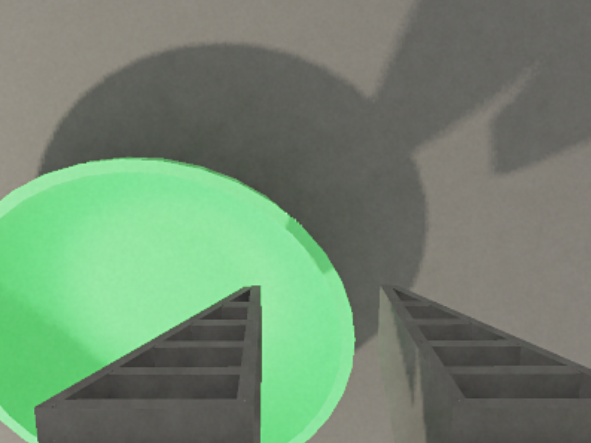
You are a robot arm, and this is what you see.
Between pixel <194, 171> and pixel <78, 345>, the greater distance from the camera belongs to pixel <78, 345>.
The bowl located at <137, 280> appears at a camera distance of 212 mm.
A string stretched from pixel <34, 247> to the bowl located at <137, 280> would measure 28 mm.
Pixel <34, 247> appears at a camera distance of 200 mm.
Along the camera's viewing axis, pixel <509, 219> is 206 mm out.
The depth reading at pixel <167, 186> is 193 mm.
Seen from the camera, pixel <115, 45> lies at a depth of 184 mm.
